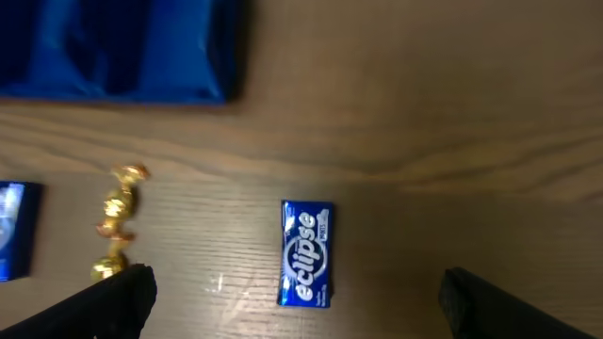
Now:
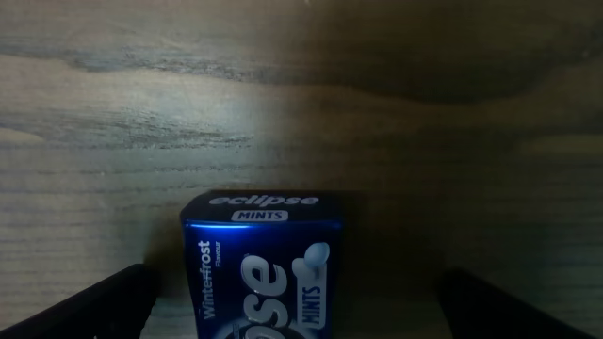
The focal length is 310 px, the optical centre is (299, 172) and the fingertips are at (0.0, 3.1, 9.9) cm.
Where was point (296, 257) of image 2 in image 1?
[318, 213]
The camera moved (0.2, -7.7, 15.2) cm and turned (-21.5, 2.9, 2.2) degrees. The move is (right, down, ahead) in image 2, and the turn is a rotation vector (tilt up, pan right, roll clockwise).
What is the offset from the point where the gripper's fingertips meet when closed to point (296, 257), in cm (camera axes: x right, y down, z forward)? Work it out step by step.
Same point in image 1: (318, 213)
Lens distortion: small
With the camera's turn undone = (318, 213) rotated by (21.5, -2.9, -2.2) degrees = (302, 94)
Disparity in y = 94 - 257 = -163 px
Pixels from centre = 94 - 172 = -78 px
Depth = (focal length × move down - pixels from centre × move ahead) / disparity = (310 × (-7.7) - (-78) × 15.2) / (-163) = (-2387 - (-1185.6)) / (-163) = -1201.4 / (-163) = 7.4 cm
Right of the camera = (x - centre x) × depth / focal length = (296 - 299) × 7.4 / 310 = -0.1 cm
Down from the camera = (y - centre y) × depth / focal length = (257 - 172) × 7.4 / 310 = 2.0 cm
From the fingertips = (right, down, depth) - fingertips = (-0.1, 2.0, 7.4) - (0.0, 3.1, 9.9) = (-0.1, -1.1, -2.5) cm
Between the fingers? no
